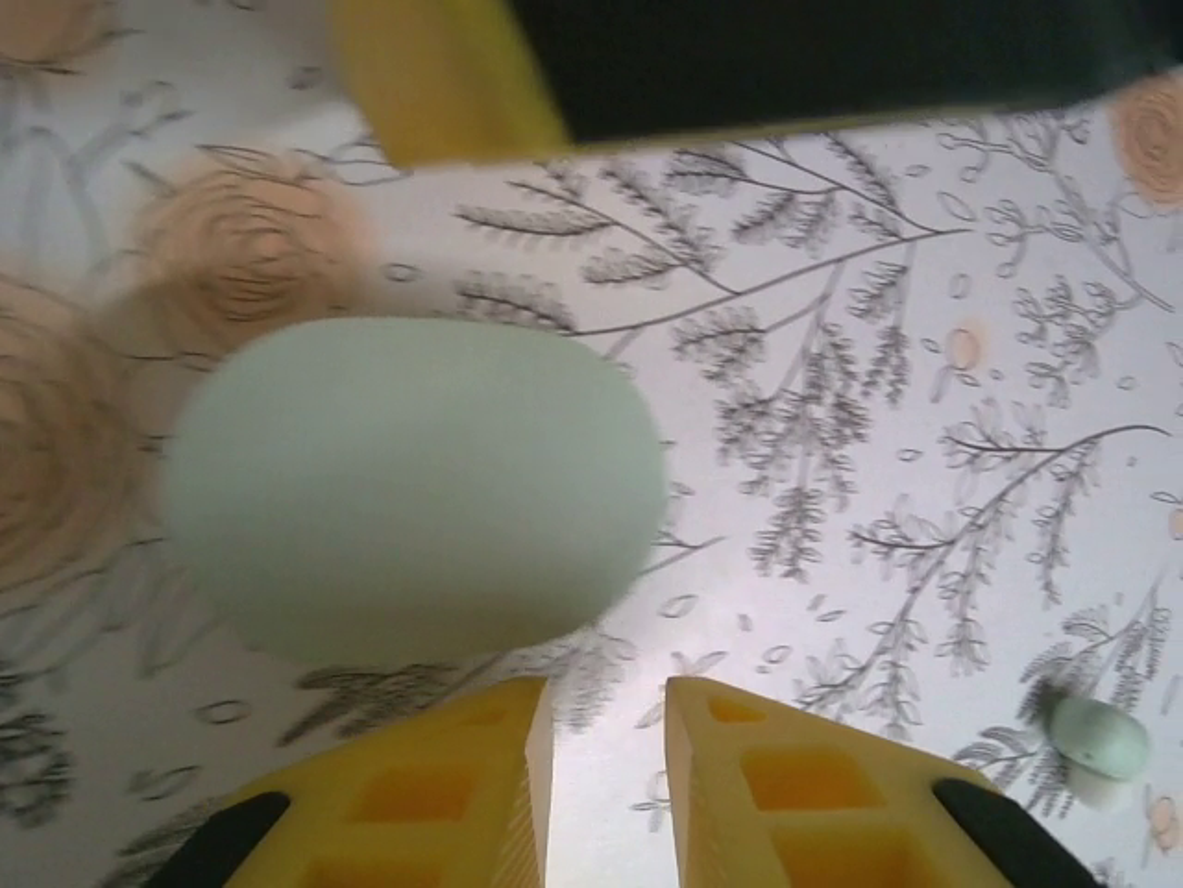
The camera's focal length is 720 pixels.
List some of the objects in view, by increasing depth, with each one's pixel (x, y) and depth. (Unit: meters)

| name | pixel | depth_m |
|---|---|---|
| black and yellow object | [435, 80] | 0.057 |
| pale green oval object | [1098, 737] | 0.154 |

